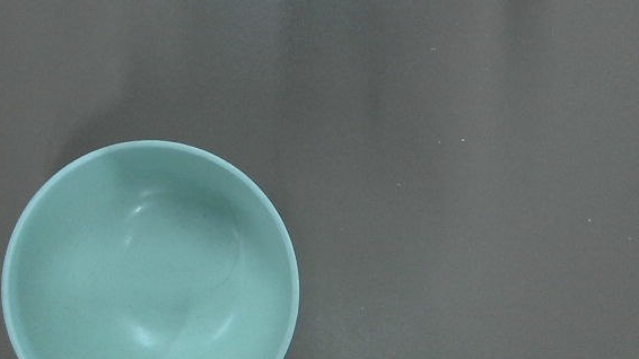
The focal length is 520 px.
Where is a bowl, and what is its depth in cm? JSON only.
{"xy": [150, 271], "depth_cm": 28.7}
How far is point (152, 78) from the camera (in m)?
0.293
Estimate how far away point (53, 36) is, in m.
0.294
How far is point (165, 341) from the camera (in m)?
0.283
